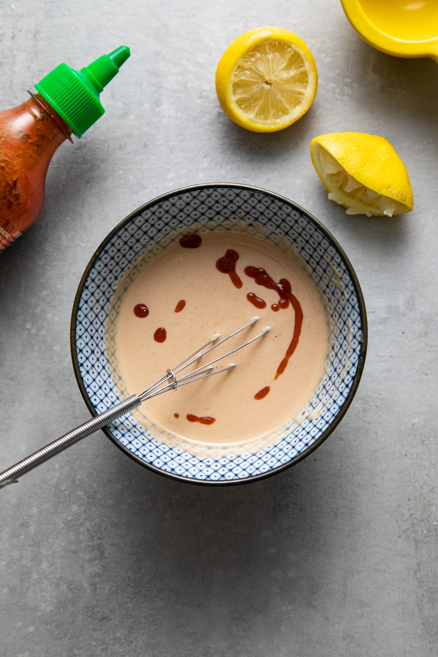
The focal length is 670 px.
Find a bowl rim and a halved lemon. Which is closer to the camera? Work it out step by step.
Bowl rim: pixel (362, 327), depth ≈ 34.3 cm
Halved lemon: pixel (266, 79), depth ≈ 37.9 cm
Compare the depths: 34.3 < 37.9
Answer: bowl rim
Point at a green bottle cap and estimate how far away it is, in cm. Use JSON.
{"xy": [81, 89], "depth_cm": 35.6}
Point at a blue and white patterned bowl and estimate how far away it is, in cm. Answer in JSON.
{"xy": [168, 230], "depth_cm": 38.0}
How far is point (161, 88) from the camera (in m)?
0.40
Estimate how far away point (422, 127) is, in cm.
39.7
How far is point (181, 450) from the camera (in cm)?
37.4
